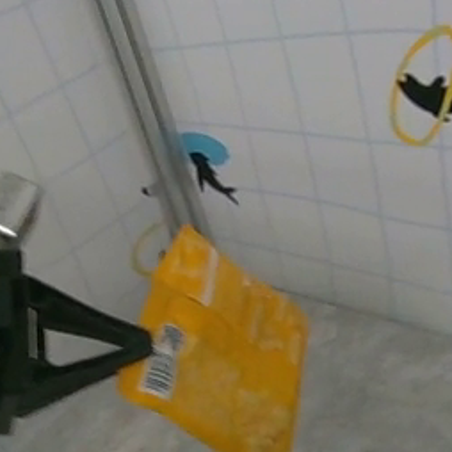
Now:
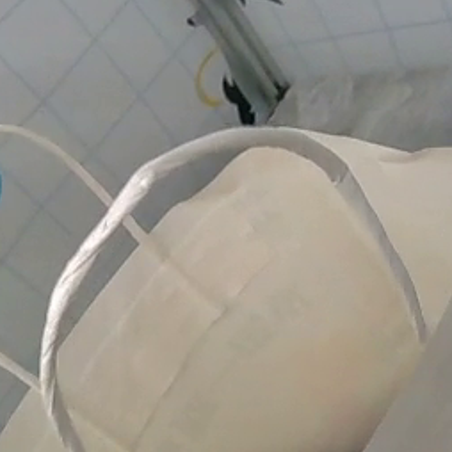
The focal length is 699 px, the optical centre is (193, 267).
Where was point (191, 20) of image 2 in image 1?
[146, 189]
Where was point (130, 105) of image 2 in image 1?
[60, 258]
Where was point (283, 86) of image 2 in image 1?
hidden
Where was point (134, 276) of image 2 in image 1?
out of view
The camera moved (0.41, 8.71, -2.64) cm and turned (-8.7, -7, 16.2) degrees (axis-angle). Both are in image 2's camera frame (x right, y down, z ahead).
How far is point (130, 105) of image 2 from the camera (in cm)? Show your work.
Same point in image 1: (60, 258)
Lens distortion: small
Corrected for the turn = (60, 258) rotated by (8.7, 7, -16.2) degrees = (133, 179)
Disparity in y = 179 - 105 = 74 px
Pixels from centre = 179 - 267 = -88 px
Depth = (focal length * move down - pixels from centre * move ahead) / disparity = (699 * 8.71 - (-88) * (-2.64)) / 74 = (6088.29 - 232.32) / 74 = 5855.97 / 74 = 79.1 cm
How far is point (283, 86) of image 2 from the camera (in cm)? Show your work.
Same point in image 1: hidden, so can't triangulate
Estimated depth: about 89.8 cm
